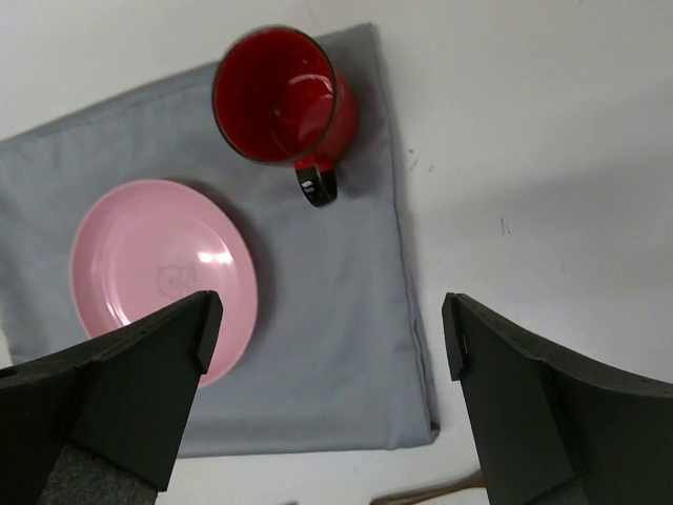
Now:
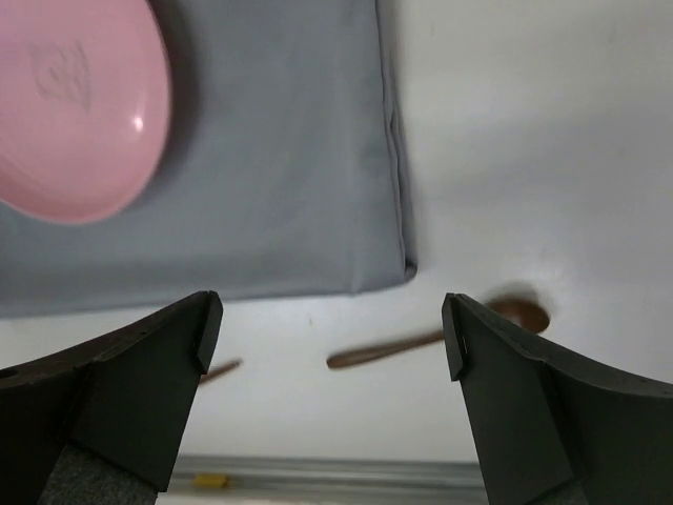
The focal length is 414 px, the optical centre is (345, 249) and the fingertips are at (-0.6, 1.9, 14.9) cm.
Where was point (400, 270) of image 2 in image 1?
[426, 433]
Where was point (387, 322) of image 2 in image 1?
[419, 473]
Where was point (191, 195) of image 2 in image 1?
[269, 368]
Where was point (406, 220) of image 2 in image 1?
[429, 391]
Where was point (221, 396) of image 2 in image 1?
out of view
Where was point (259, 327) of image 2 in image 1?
[315, 474]
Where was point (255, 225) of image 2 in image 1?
[315, 392]
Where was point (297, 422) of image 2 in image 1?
out of view
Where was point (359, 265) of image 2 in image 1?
[394, 426]
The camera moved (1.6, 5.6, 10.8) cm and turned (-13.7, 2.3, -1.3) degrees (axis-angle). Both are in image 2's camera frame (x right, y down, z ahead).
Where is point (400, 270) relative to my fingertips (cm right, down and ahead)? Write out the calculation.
In image 1: (426, 433)
Lens distortion: small
Corrected for the turn = (426, 433) rotated by (13.7, -2.3, 1.3) degrees = (401, 325)
Parallax in y = 325 - 270 = 55 px
Pixels from centre = 325 - 249 = 76 px
Depth = (focal length * move down - pixels from centre * move ahead) / parallax = (414 * 5.6 - 76 * 10.8) / 55 = (2318.4 - 820.8) / 55 = 1497.6 / 55 = 27.2 cm
Right of the camera = (x - centre x) * depth / focal length = (400 - 345) * 27.2 / 414 = 3.6 cm
Down from the camera = (y - centre y) * depth / focal length = (270 - 249) * 27.2 / 414 = 1.4 cm
From the fingertips = (right, down, depth) - fingertips = (3.6, 1.4, 27.2) - (-0.6, 1.9, 14.9) = (4.2, -0.5, 12.3) cm
If I closed now, would that point be between the fingertips? no
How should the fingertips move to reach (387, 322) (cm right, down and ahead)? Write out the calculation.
In image 1: (419, 473)
Lens distortion: small, but the point shifts too little to triangulate reliably
Estimated depth ≈ 30.1 cm
Right of the camera = (x - centre x) * depth / focal length = (387 - 345) * 30.1 / 414 = 3.1 cm
Down from the camera = (y - centre y) * depth / focal length = (322 - 249) * 30.1 / 414 = 5.3 cm
From the fingertips = (right, down, depth) - fingertips = (3.1, 5.3, 30.1) - (-0.6, 1.9, 14.9) = (3.7, 3.4, 15.2) cm
If I closed now, would that point be between the fingertips? no
